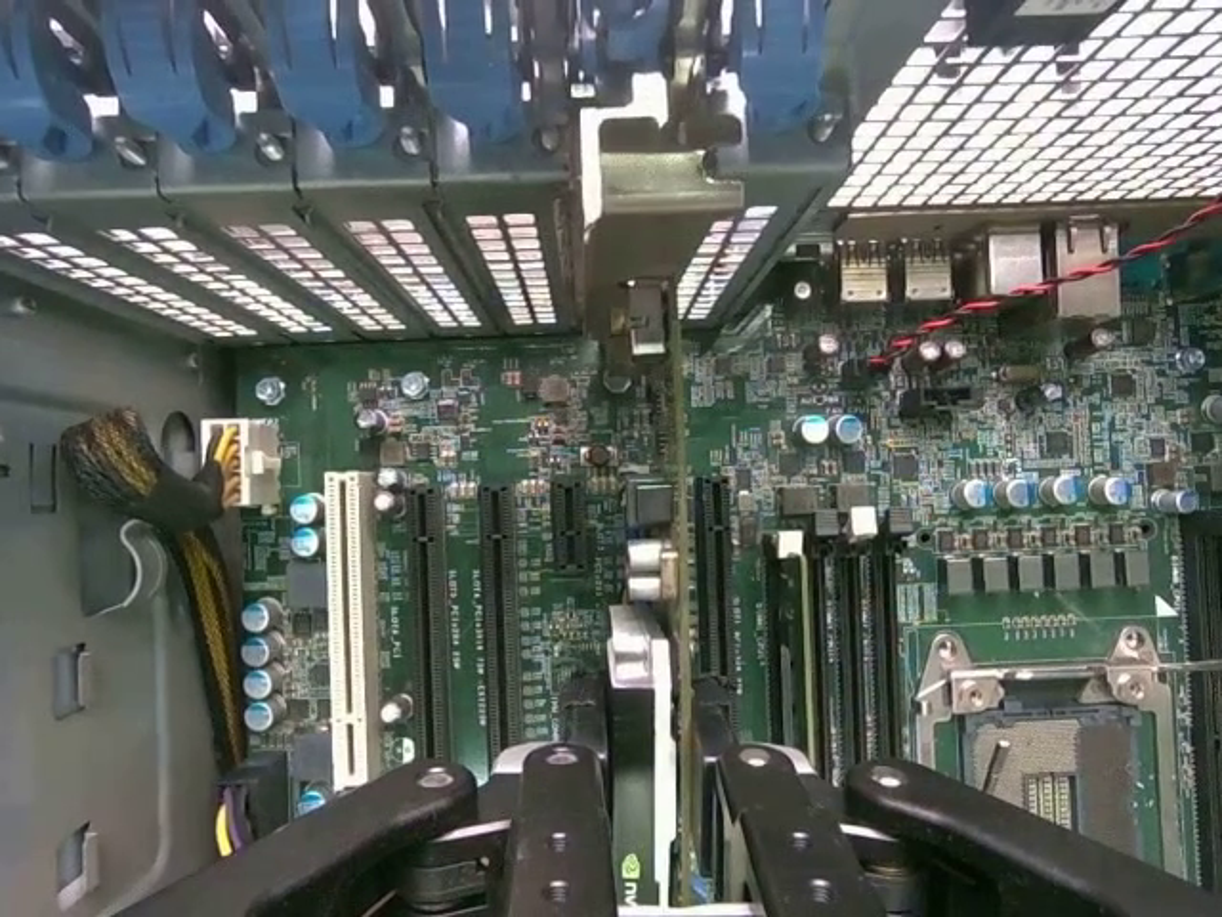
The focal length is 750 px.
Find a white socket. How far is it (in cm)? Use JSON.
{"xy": [348, 633], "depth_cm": 20.4}
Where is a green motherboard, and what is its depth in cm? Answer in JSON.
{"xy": [518, 423], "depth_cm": 21.8}
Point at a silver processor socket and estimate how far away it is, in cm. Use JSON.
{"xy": [1041, 734], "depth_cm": 21.5}
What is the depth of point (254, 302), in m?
0.171
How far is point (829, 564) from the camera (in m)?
0.214
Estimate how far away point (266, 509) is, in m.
0.212
